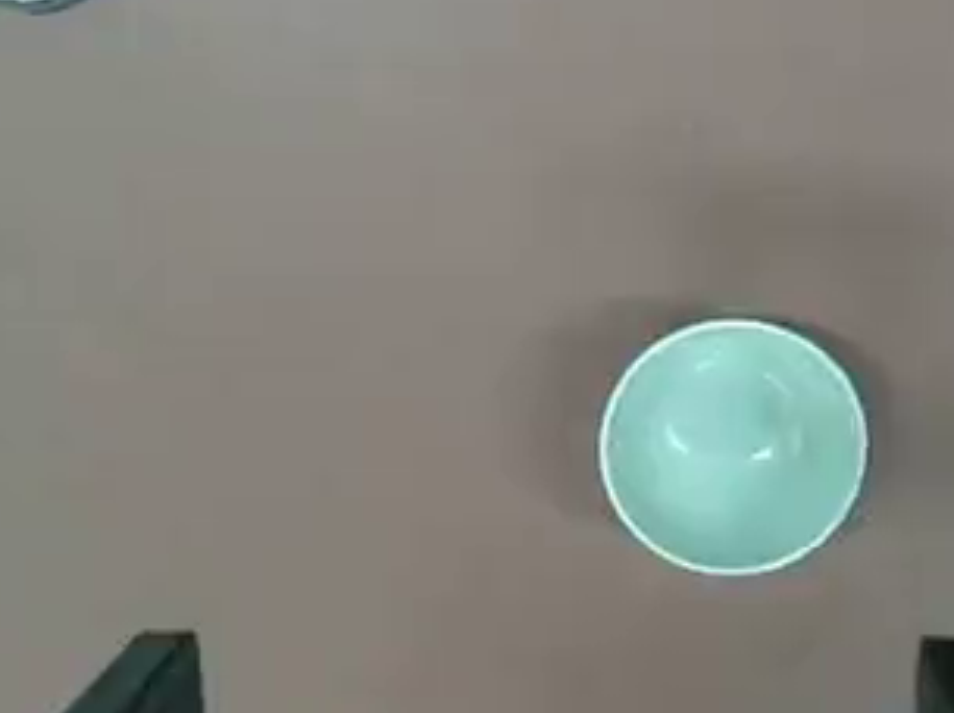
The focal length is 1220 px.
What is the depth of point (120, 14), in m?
0.576
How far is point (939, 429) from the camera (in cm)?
60.2
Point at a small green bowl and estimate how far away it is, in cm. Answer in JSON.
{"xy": [733, 436], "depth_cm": 58.6}
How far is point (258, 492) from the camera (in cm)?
61.2
